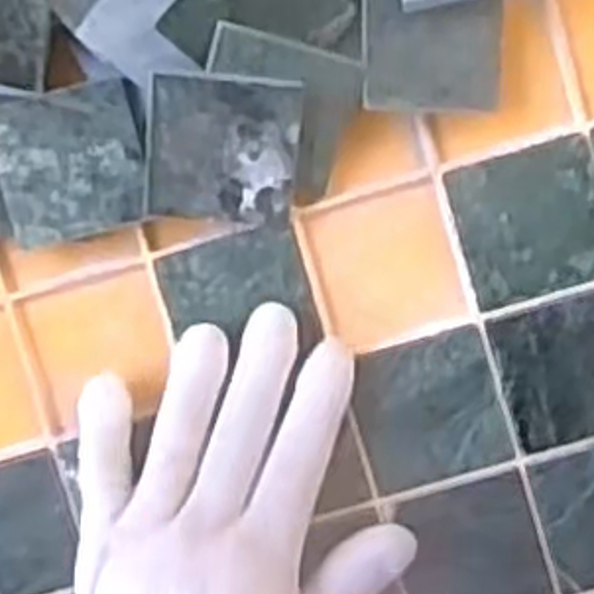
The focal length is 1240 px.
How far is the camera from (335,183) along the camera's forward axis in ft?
1.452

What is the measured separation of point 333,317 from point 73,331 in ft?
0.310

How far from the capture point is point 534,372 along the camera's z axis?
42.7cm

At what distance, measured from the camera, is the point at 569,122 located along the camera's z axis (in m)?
0.428

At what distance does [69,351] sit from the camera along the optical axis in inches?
17.96

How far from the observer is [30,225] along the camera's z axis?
1.459ft

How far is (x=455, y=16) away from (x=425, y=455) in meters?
0.151

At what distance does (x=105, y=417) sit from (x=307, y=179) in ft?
0.361

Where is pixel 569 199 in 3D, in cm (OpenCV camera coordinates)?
(9.4, -3.4, 42.4)

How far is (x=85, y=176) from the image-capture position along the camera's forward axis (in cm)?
44.2

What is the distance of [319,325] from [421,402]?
4.5cm

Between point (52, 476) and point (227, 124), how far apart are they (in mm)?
144

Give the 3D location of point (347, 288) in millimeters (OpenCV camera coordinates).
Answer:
(18, -3, 443)

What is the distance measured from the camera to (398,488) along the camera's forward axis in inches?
17.18

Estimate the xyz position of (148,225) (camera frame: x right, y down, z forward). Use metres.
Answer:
(-0.053, -0.025, 0.453)

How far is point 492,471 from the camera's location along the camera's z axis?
0.431 metres

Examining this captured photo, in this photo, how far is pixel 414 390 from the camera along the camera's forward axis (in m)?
0.434

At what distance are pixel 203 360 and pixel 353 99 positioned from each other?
10.4 centimetres
